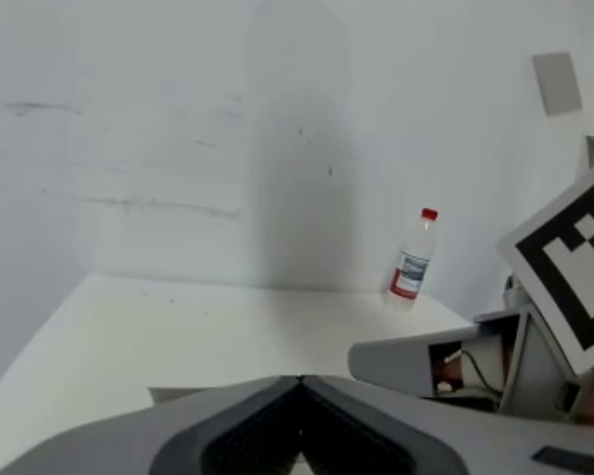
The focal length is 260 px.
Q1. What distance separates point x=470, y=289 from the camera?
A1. around 76.5 centimeters

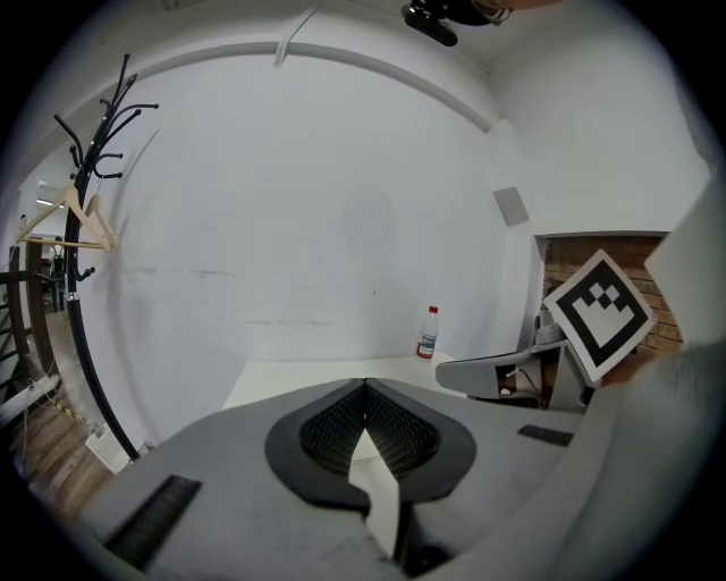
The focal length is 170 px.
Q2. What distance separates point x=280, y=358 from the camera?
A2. around 53.9 centimeters

